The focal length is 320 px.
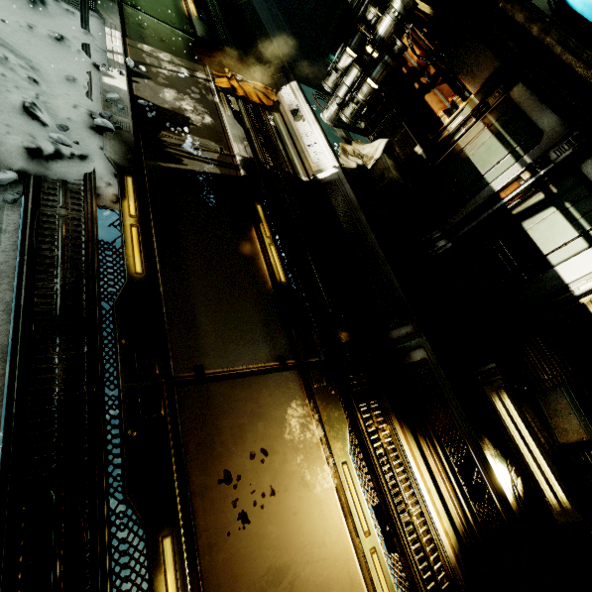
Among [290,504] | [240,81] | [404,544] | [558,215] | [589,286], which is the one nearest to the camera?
[290,504]

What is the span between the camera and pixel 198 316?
3.31 metres

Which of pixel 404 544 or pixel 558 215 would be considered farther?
pixel 558 215

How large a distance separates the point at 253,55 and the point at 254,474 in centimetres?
923

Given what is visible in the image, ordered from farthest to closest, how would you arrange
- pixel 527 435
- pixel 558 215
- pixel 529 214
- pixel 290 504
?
1. pixel 529 214
2. pixel 558 215
3. pixel 527 435
4. pixel 290 504

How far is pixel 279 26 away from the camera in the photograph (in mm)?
8921

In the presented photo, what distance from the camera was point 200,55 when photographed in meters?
6.35

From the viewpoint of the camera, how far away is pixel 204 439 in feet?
8.91

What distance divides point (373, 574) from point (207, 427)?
197 cm

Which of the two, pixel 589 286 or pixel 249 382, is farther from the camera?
pixel 589 286

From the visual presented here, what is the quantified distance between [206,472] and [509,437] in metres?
3.89

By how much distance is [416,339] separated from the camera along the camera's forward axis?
4.54 m

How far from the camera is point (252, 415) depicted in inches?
120

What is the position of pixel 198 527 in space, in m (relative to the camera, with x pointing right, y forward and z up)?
(-0.73, 2.37, -1.73)

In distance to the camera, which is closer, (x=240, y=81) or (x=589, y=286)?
(x=589, y=286)

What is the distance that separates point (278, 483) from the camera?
112 inches

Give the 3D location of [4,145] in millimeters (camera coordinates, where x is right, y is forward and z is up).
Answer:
(-2728, 3036, 1407)

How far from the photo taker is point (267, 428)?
3.05 metres

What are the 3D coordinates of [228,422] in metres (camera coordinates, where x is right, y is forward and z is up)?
(-0.62, 2.89, -1.16)

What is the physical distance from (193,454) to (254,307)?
167 cm

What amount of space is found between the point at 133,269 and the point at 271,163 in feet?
11.3

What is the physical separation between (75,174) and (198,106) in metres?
2.86

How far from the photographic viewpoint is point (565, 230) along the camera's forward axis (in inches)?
185
